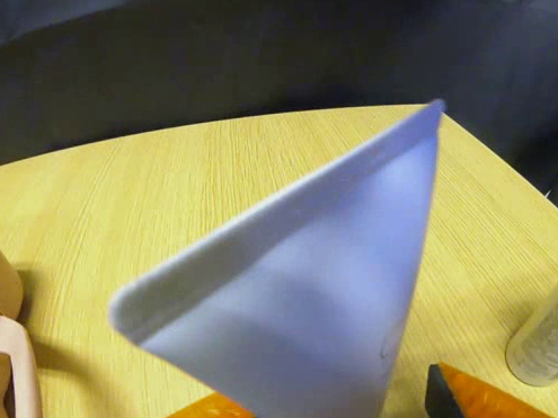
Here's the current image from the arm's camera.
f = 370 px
<question>Report the depth value at the spot at (532, 51). Measure in inches. Roughly is fine.</question>
<answer>15 inches</answer>
<question>Report the depth value at the spot at (463, 397). Measure in inches. Roughly is fine.</question>
<answer>4 inches</answer>
<question>Report the depth value at the spot at (180, 242). Measure in inches. Roughly is fine.</question>
<answer>10 inches</answer>
